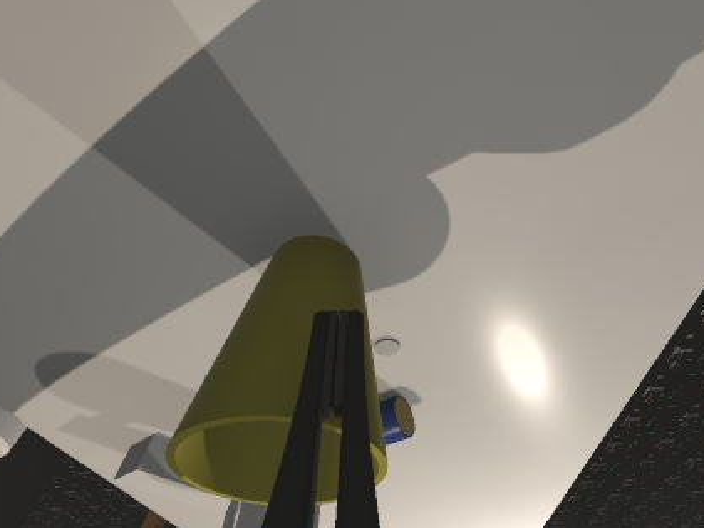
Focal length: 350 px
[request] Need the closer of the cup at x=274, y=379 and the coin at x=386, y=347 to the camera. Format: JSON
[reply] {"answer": "cup"}
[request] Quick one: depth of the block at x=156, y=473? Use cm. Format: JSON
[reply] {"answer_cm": 33.3}
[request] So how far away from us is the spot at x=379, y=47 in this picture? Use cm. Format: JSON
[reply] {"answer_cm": 13.5}
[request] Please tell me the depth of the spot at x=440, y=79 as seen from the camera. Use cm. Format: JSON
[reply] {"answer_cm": 14.1}
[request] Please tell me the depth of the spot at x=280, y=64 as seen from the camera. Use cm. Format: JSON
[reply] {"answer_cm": 14.1}
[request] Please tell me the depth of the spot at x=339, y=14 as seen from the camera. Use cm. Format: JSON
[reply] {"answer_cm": 12.9}
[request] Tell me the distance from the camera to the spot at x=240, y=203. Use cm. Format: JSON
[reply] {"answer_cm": 18.3}
